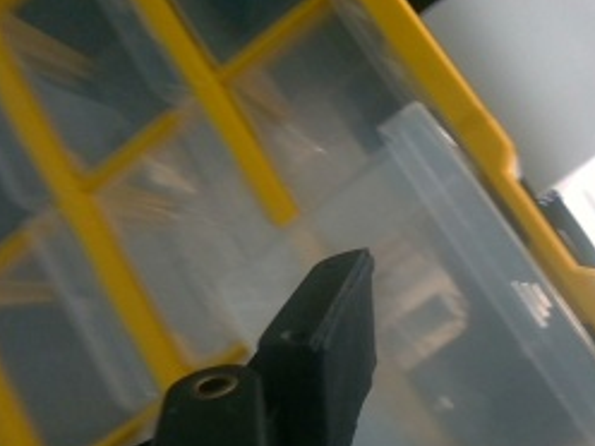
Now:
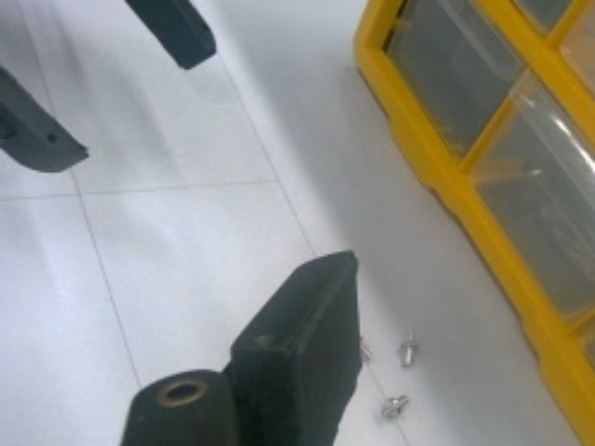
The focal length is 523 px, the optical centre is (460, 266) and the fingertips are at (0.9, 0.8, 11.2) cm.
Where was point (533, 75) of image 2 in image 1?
[63, 219]
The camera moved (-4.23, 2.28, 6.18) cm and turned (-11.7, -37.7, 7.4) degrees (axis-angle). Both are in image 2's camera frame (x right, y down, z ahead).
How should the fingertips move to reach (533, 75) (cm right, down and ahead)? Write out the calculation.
In image 1: (63, 219)
Lens distortion: small
Without the rotation = (63, 219) rotated by (11.7, 37.7, -7.4) degrees = (452, 149)
Shift in x = 452 - 533 = -81 px
Pixels from centre = 452 - 460 = -8 px
Depth = (focal length * move right - pixels from centre * move ahead) / shift = (523 * (-4.23) - (-8) * 6.18) / (-81) = (-2212.29 - (-49.44)) / (-81) = -2162.85 / (-81) = 26.7 cm
Right of the camera = (x - centre x) * depth / focal length = (533 - 460) * 26.7 / 523 = 3.7 cm
Down from the camera = (y - centre y) * depth / focal length = (75 - 266) * 26.7 / 523 = -9.8 cm
Offset = (right, down, depth) - fingertips = (3.7, -9.8, 26.7) - (0.9, 0.8, 11.2) = (2.8, -10.6, 15.5) cm
If I closed now, would that point be between the fingertips? no
